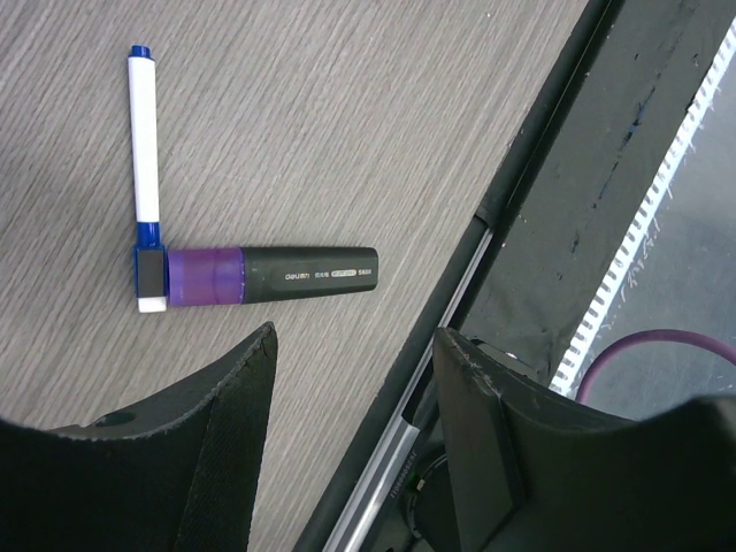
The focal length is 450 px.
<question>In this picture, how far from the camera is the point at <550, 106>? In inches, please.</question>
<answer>12.0 inches</answer>
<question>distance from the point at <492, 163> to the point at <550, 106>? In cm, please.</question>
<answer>6.9 centimetres</answer>
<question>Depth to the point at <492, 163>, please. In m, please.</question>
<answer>0.281 metres</answer>
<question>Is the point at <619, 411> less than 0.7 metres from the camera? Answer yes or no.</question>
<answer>Yes</answer>
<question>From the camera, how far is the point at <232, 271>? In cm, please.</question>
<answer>20.6 centimetres</answer>
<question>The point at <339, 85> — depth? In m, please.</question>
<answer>0.228 metres</answer>
